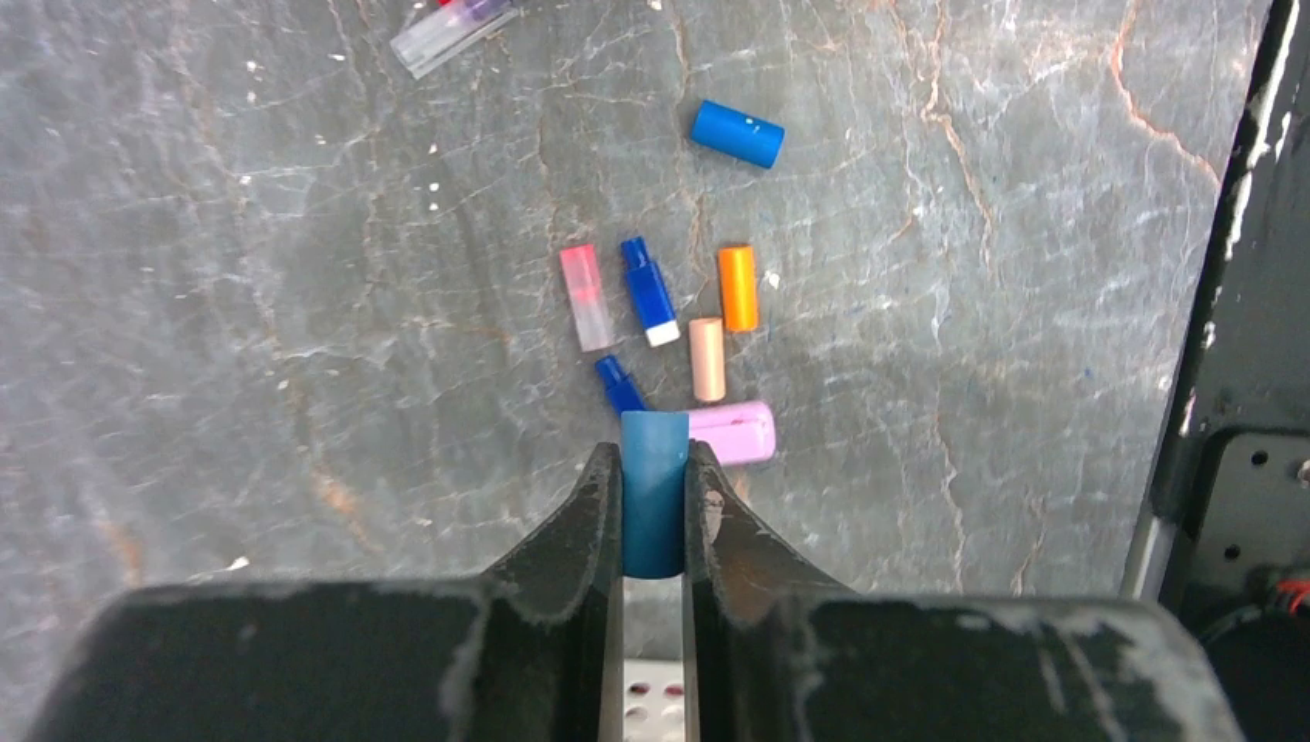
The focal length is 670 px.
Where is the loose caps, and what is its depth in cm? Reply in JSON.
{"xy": [706, 359], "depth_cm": 25.1}
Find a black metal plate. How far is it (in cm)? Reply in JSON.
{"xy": [1236, 464], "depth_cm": 25.6}
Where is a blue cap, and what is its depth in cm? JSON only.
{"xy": [655, 518], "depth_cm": 12.0}
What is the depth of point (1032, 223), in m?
0.25
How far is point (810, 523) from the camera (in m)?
0.28
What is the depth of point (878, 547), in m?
0.28
